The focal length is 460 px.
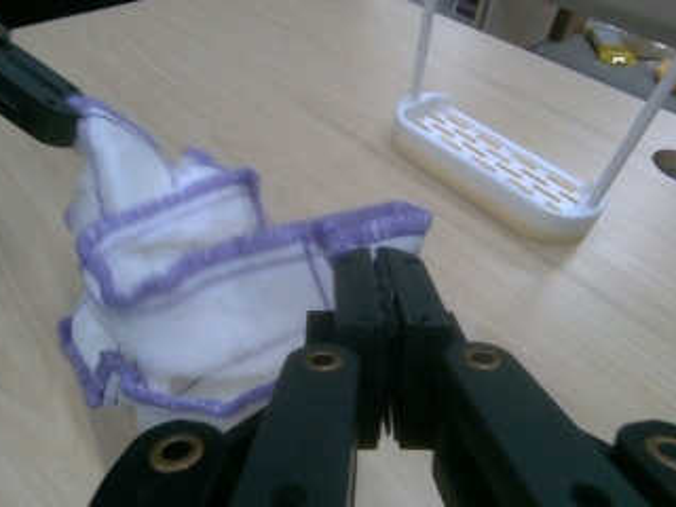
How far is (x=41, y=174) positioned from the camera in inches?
12.47

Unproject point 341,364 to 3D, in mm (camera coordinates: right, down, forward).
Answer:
(0, 17, 69)

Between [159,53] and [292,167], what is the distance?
0.720 ft

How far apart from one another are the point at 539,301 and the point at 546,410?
0.232 metres

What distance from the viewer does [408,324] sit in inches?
3.00

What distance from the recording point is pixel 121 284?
166 millimetres

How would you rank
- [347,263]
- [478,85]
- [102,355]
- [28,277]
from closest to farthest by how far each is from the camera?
[347,263], [102,355], [28,277], [478,85]

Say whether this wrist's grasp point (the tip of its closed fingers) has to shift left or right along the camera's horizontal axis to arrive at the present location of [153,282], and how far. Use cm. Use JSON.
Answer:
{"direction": "left", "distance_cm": 7.5}

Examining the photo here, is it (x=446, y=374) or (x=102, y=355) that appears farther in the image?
(x=102, y=355)

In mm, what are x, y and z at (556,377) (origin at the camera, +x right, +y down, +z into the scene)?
(113, 64, 238)

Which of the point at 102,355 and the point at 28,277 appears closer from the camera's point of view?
the point at 102,355

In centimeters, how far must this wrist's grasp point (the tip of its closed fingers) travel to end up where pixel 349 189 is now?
22.0

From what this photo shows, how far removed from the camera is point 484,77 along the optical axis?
0.458 meters

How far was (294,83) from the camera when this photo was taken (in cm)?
42.2

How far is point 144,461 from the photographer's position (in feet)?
0.174

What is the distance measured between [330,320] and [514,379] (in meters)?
0.035

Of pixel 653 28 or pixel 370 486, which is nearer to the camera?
pixel 370 486

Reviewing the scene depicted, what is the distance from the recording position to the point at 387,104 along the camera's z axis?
40.9 centimetres

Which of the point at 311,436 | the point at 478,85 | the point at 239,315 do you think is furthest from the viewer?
the point at 478,85

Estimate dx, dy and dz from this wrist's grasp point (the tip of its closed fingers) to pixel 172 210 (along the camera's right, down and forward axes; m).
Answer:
(-0.071, -0.023, 0.064)

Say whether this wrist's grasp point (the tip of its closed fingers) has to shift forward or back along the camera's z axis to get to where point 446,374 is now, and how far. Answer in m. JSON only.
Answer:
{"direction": "back", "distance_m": 0.044}

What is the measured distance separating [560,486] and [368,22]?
0.562 m

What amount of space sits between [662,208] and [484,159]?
134 millimetres

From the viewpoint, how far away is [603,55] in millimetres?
1963

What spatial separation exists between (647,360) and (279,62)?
0.389m

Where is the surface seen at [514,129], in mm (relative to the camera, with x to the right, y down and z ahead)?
(151, -106, 396)

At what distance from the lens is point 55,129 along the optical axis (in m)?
0.194
